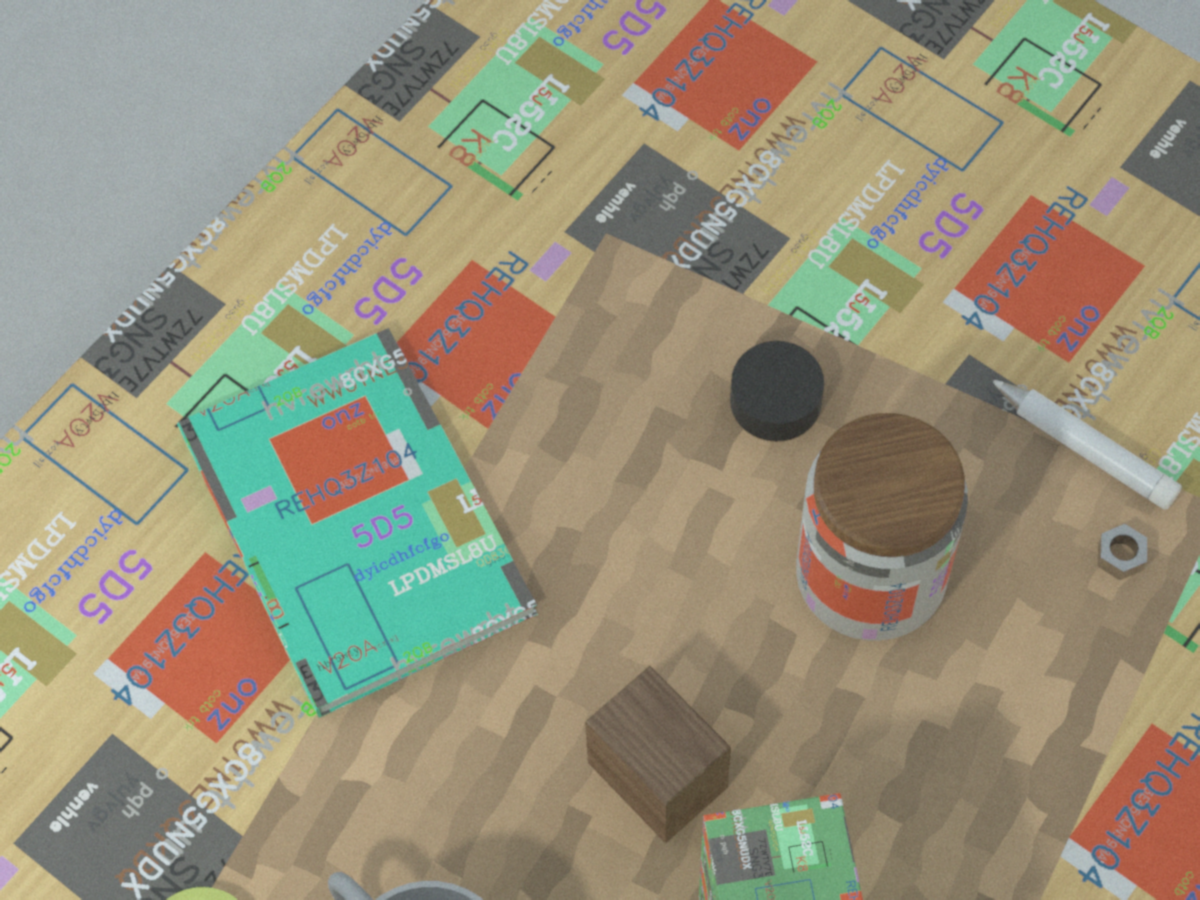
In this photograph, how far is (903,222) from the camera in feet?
5.15

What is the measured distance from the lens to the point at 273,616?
1.45m

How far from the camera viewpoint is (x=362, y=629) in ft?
4.74

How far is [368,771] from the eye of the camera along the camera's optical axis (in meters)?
1.42

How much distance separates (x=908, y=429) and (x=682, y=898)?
0.28 m

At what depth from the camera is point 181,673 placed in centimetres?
145.0

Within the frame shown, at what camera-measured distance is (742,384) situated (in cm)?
149.5

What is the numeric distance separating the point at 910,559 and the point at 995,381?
0.653 feet

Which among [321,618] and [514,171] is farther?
[514,171]

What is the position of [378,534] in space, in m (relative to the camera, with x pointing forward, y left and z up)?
(1.468, 0.127, -0.048)

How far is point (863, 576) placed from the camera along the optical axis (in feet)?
4.48

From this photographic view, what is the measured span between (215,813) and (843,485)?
39.0 centimetres

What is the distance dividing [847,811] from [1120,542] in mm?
227

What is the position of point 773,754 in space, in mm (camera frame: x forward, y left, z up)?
(1423, -96, -169)

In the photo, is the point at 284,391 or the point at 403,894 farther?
the point at 284,391

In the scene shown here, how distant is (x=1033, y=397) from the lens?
1496 mm

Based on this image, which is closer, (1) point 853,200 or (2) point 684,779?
(2) point 684,779
